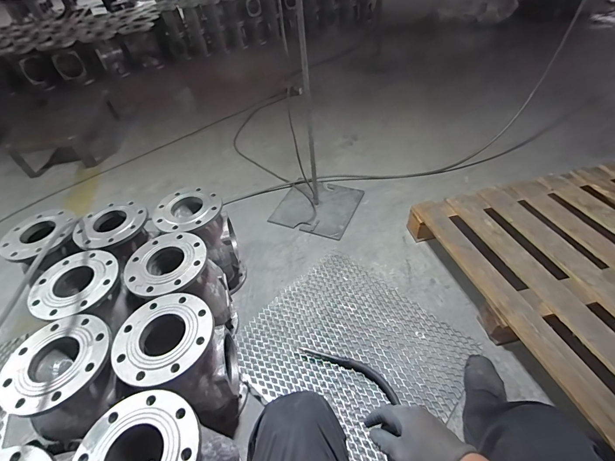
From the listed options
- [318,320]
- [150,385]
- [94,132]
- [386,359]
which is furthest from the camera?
[94,132]

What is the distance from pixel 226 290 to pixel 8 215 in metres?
1.592

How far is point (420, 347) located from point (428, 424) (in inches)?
23.45

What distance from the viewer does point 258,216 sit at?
1523 millimetres

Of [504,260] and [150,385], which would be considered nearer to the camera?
[150,385]

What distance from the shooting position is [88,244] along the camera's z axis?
959 mm

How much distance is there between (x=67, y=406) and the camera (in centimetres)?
71.4

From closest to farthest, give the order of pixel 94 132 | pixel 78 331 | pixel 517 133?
1. pixel 78 331
2. pixel 517 133
3. pixel 94 132

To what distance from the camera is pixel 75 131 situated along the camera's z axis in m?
2.034

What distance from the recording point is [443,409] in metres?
0.893

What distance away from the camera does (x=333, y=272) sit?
1.248 m

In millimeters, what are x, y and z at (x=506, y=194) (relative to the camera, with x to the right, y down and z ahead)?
(828, -149, 1349)

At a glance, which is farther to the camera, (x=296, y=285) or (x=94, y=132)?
(x=94, y=132)

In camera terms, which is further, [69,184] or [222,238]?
[69,184]

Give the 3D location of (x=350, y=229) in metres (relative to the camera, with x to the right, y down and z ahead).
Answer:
(0.192, -0.003, 1.428)

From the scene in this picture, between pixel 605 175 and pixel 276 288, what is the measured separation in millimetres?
1494

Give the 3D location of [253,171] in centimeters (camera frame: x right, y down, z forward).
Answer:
(-30.0, -32.6, 179.6)

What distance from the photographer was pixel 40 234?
105.0 centimetres

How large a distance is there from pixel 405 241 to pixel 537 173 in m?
0.978

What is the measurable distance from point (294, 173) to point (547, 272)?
1.260 meters

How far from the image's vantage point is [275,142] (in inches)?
88.16

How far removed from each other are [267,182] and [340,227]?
0.512 metres

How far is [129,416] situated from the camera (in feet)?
1.998
